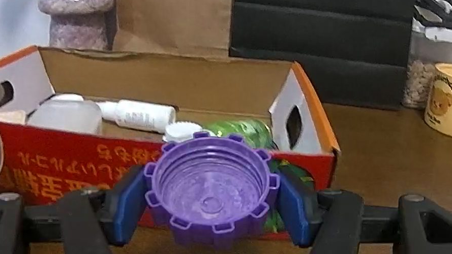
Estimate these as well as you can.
The orange-edged cardboard box near (45,163), as compared with the purple lid, is found further to the left in the image.
Judged by distance to the camera, the purple lid versus the orange-edged cardboard box near (45,163) is closer.
